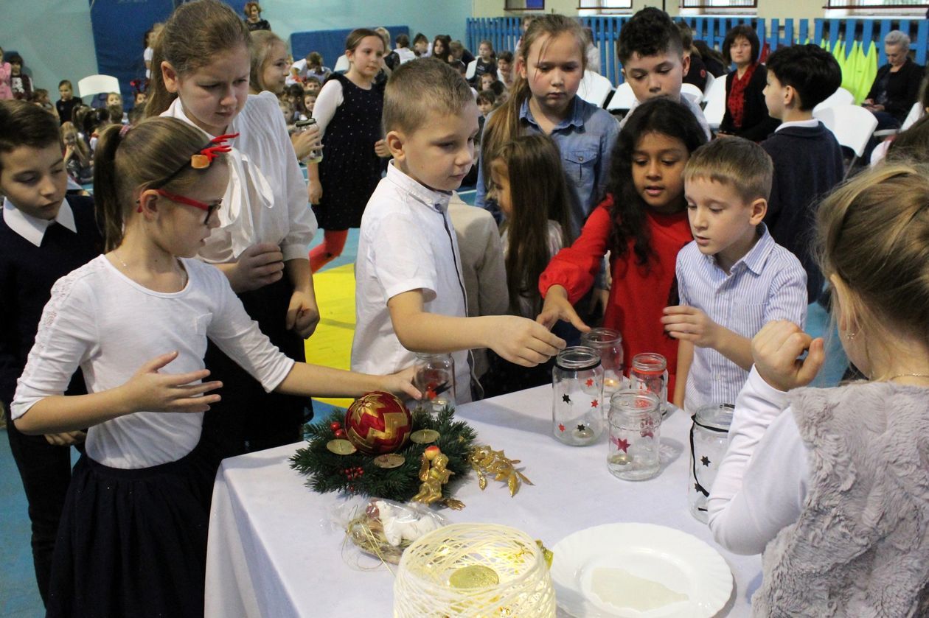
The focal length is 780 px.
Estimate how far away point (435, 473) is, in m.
1.35
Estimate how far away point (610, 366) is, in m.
1.72
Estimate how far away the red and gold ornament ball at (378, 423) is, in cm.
139.4
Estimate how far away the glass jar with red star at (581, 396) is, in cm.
155.7
